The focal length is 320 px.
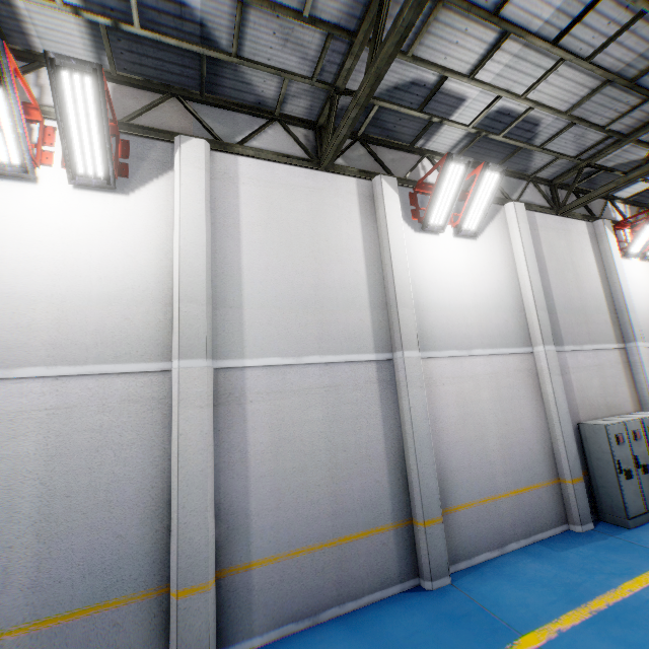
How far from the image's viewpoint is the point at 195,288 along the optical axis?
16.9 ft

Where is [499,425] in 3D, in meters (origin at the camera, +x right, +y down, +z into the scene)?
(3.86, 2.23, 7.16)

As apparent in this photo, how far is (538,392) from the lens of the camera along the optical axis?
7.82 m

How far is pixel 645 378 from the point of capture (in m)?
9.17

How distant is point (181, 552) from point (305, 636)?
228cm

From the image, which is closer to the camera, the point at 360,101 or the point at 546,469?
the point at 360,101

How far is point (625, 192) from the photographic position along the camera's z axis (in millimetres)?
10906

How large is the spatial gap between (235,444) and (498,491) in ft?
18.2

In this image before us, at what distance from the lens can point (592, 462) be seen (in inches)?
304

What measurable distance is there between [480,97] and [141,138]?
665 cm

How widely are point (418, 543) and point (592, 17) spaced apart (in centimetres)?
939

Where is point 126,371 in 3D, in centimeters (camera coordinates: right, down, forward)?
(-291, 69, 477)

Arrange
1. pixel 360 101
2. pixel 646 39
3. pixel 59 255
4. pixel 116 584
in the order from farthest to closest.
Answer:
1. pixel 646 39
2. pixel 360 101
3. pixel 59 255
4. pixel 116 584

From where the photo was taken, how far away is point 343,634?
4750 mm

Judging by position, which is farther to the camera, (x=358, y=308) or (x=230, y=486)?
(x=358, y=308)

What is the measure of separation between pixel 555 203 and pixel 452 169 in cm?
514

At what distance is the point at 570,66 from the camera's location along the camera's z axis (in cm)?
620

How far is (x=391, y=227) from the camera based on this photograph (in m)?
6.89

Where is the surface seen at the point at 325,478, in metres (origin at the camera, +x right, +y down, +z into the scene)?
(0.01, 2.61, 5.52)

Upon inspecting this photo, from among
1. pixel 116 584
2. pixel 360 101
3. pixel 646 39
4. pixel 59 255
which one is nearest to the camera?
pixel 116 584

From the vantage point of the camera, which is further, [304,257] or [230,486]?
[304,257]

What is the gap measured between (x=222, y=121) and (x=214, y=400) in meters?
5.24

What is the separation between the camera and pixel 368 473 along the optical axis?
5820mm
